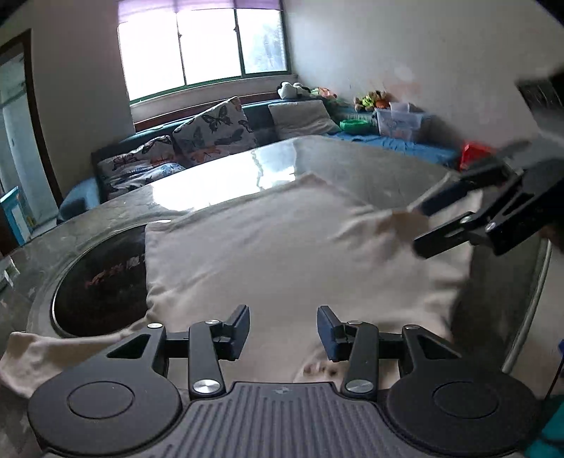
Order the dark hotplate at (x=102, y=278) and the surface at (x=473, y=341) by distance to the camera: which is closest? surface at (x=473, y=341)
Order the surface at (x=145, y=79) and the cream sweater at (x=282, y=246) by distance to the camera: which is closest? cream sweater at (x=282, y=246)
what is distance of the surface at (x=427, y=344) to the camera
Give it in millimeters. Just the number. 80
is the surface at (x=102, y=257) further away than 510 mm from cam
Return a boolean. False
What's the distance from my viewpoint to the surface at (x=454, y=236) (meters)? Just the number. 0.146
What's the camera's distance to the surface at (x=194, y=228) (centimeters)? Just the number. 32.6
